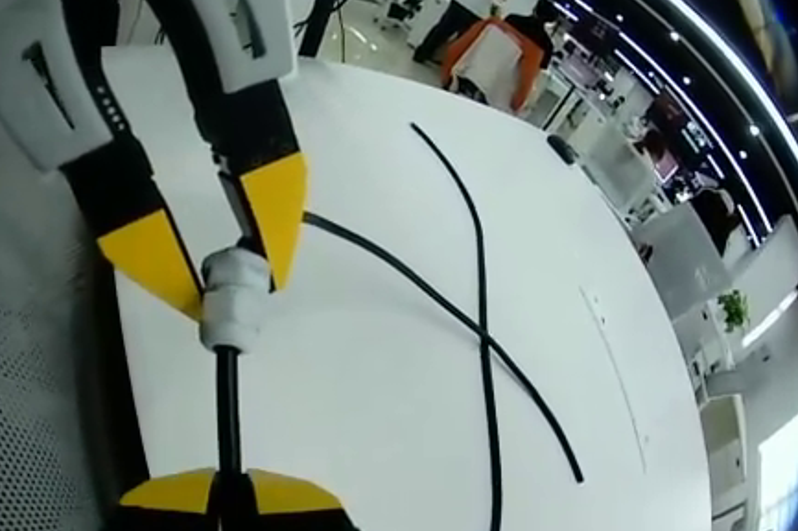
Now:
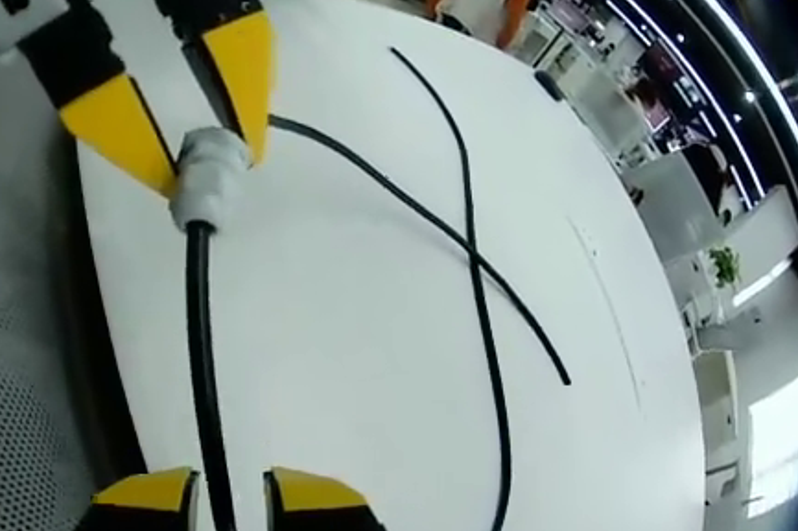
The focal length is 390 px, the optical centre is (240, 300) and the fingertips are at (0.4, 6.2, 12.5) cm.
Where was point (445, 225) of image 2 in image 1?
[457, 311]
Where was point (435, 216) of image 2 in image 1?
[448, 301]
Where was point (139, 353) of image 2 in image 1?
[159, 414]
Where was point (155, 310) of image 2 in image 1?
[176, 375]
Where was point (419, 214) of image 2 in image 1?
[433, 300]
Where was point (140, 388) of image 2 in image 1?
[160, 446]
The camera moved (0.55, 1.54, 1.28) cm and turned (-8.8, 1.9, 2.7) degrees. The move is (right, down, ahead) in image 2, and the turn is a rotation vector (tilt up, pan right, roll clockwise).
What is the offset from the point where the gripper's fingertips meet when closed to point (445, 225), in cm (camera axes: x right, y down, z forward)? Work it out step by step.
In image 1: (457, 311)
Lens distortion: too large to triangulate
Depth: about 28.2 cm
Right of the camera: about 16.6 cm
Down from the camera: about -6.1 cm
Offset = (right, down, depth) - fingertips = (16.6, -6.1, 28.2) - (0.4, 6.2, 12.5) = (16.2, -12.3, 15.7) cm
Would the fingertips close on that exact spot? no
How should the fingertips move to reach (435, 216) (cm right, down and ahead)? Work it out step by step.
In image 1: (448, 301)
Lens distortion: too large to triangulate
Depth: about 28.3 cm
Right of the camera: about 15.9 cm
Down from the camera: about -6.8 cm
Offset = (right, down, depth) - fingertips = (15.9, -6.8, 28.3) - (0.4, 6.2, 12.5) = (15.5, -13.0, 15.8) cm
Would the fingertips close on that exact spot? no
